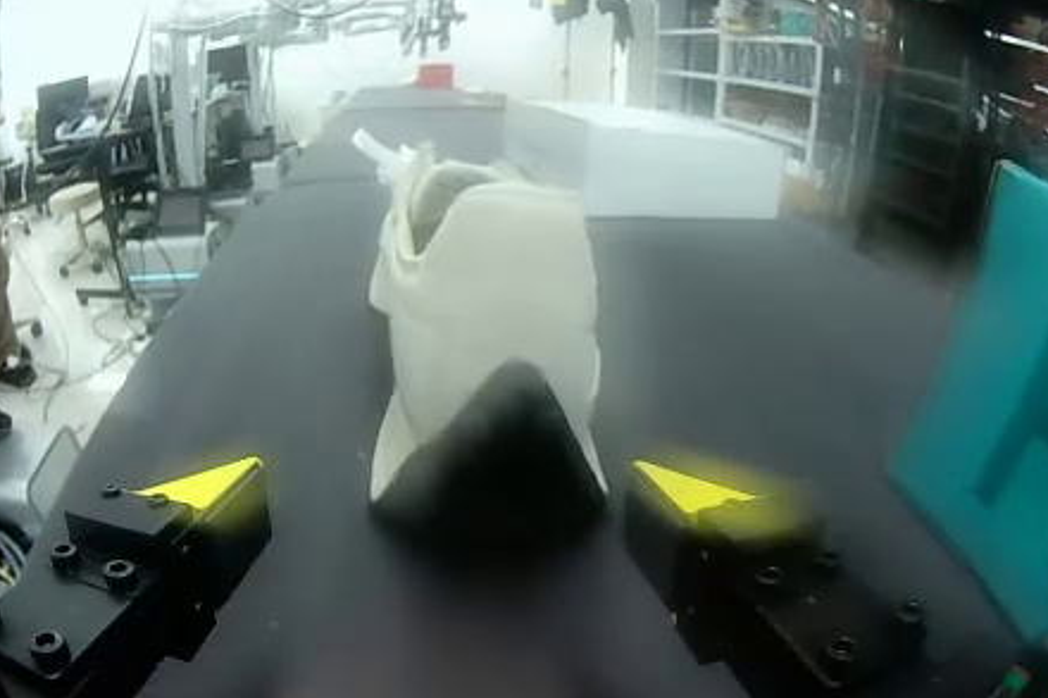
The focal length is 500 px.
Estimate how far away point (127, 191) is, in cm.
208.2
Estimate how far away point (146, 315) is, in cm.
179.4
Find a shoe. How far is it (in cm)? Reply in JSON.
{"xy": [482, 282], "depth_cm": 14.0}
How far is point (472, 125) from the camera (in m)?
1.257
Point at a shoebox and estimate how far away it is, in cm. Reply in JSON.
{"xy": [637, 163], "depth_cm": 50.8}
